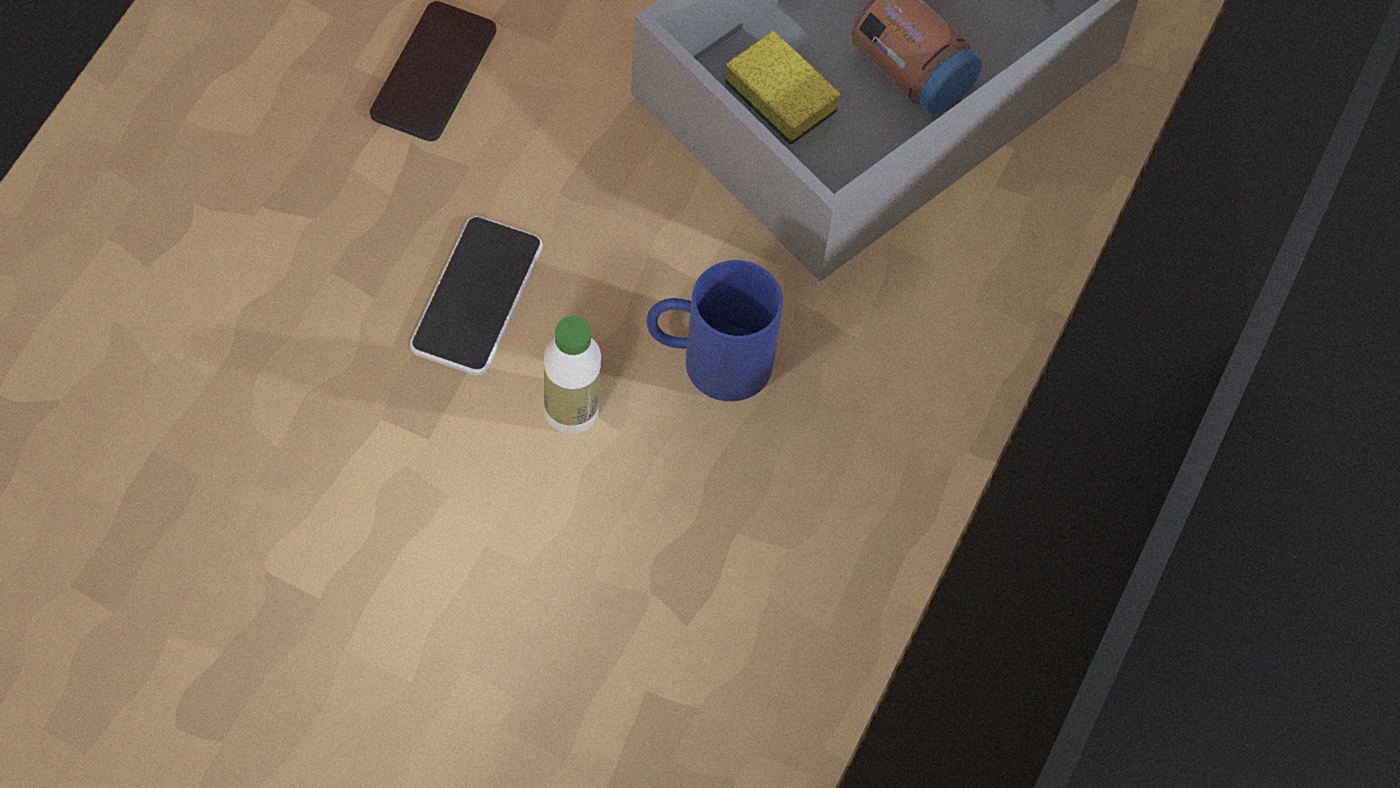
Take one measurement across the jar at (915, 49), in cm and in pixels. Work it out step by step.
True span ≈ 7.1 cm
Edges: (889, 78), (942, 20)
Apparent span = √((942 - 889)² + (78 - 20)²) = 79 px
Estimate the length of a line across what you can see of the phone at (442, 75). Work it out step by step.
True span ≈ 6.9 cm
Edges: (401, 53), (465, 88)
Apparent span = √((465 - 401)² + (88 - 53)²) = 73 px
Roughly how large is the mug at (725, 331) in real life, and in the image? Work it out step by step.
True span ≈ 10.8 cm
Edges: (686, 365), (778, 285)
Apparent span = √((778 - 686)² + (365 - 285)²) = 122 px
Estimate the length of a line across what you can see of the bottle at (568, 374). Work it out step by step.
True span ≈ 4.6 cm
Edges: (544, 374), (599, 374)
Apparent span = 599 - 544 = 55 px
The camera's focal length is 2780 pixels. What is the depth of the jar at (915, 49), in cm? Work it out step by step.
Depth = focal length · true span / apparent span = 2780 · 7.1 / 79 = 249.8 cm
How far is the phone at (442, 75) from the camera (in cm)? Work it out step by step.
Depth = focal length · true span / apparent span = 2780 · 6.9 / 73 = 262.8 cm
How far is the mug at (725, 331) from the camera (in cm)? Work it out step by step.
Depth = focal length · true span / apparent span = 2780 · 10.8 / 122 = 246.1 cm
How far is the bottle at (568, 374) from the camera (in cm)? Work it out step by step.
Depth = focal length · true span / apparent span = 2780 · 4.6 / 55 = 232.5 cm
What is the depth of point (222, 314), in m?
2.425
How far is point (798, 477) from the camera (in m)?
2.379
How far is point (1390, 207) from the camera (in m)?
3.626
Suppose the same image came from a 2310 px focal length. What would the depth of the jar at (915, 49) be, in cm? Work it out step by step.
Depth = focal length · true span / apparent span = 2310 · 7.1 / 79 = 207.6 cm
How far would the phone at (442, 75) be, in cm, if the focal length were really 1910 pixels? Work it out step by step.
Depth = focal length · true span / apparent span = 1910 · 6.9 / 73 = 180.5 cm
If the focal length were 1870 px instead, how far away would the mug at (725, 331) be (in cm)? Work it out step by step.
Depth = focal length · true span / apparent span = 1870 · 10.8 / 122 = 165.5 cm
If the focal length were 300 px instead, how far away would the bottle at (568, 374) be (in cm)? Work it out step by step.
Depth = focal length · true span / apparent span = 300 · 4.6 / 55 = 25.1 cm
